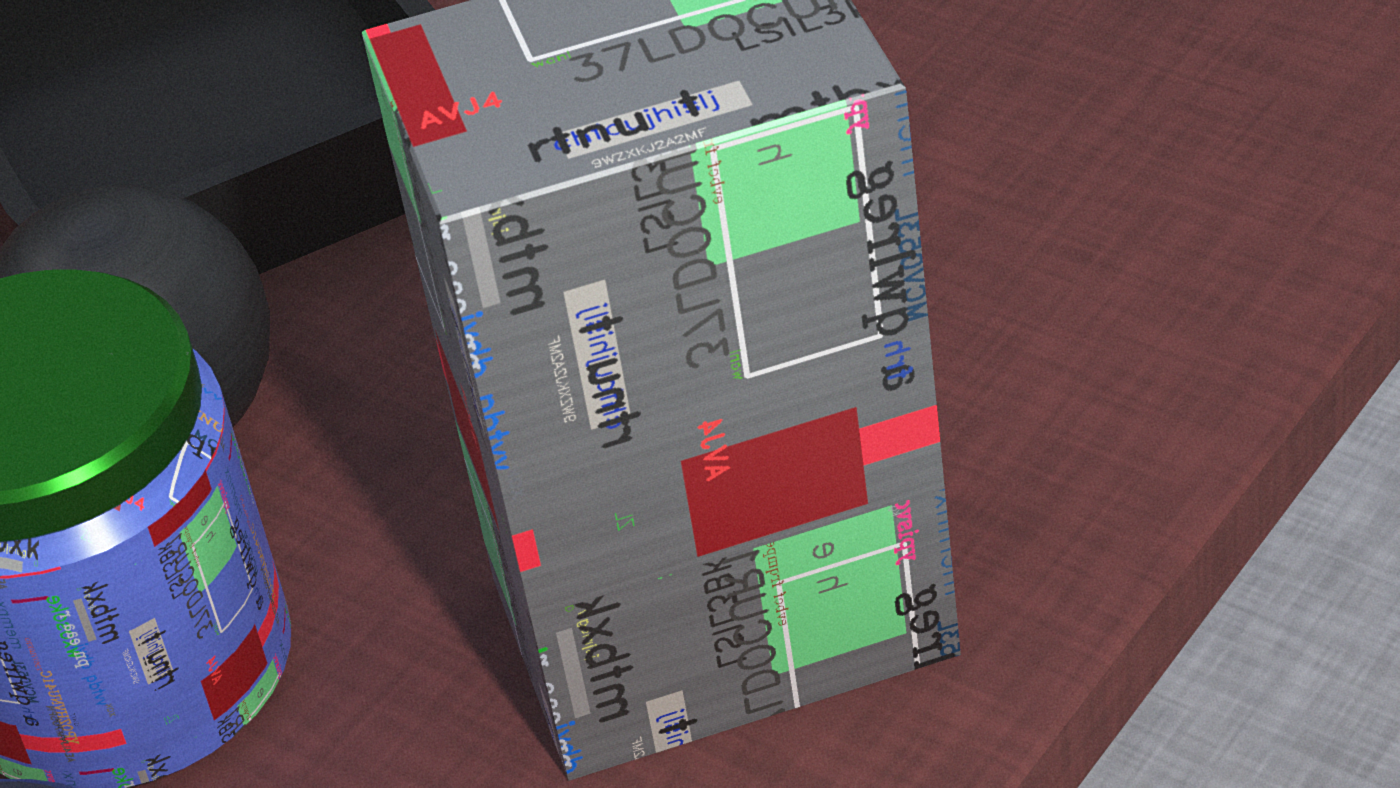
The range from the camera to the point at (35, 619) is 69 centimetres.
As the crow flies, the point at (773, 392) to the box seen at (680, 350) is 3 centimetres.
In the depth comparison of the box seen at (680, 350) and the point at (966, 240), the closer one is the box seen at (680, 350).
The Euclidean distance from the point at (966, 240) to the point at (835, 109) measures 23 centimetres.
